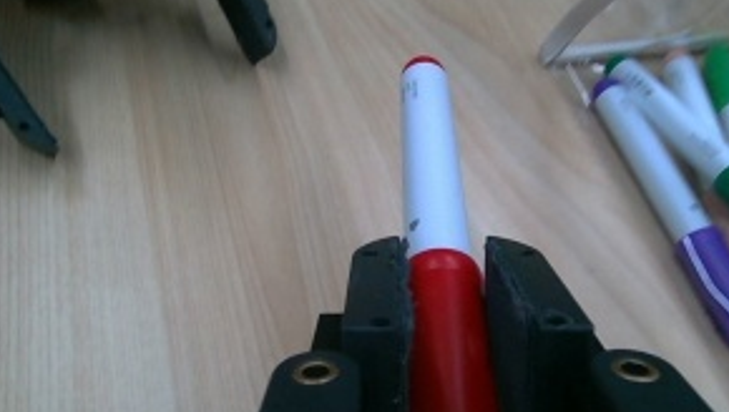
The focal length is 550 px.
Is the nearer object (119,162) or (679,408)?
(679,408)

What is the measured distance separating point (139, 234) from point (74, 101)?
7.6 centimetres

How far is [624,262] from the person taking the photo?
206mm

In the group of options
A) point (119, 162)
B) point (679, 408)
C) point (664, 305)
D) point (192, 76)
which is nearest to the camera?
point (679, 408)

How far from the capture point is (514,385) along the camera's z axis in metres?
0.076

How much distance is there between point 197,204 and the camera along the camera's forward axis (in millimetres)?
207

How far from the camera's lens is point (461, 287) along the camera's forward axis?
0.095 meters

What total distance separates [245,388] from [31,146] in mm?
123

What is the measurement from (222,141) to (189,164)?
0.017m

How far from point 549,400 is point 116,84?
0.230 m

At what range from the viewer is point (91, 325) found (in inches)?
6.88

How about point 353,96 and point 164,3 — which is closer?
point 353,96

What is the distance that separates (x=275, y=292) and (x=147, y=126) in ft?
0.309

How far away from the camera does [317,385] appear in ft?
0.213

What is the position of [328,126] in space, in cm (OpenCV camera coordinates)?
(-1.5, -3.3, 23.8)

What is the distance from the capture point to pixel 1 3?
268 millimetres

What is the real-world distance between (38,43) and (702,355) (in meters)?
0.300

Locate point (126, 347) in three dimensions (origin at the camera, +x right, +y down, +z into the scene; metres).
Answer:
(-0.073, 0.044, 0.171)

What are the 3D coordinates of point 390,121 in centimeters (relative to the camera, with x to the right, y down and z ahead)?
(1.2, -3.6, 24.2)

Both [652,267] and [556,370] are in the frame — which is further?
[652,267]

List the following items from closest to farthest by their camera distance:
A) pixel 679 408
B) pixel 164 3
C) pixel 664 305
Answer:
pixel 679 408 → pixel 664 305 → pixel 164 3

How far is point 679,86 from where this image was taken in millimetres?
257

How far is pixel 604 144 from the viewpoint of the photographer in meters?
0.246
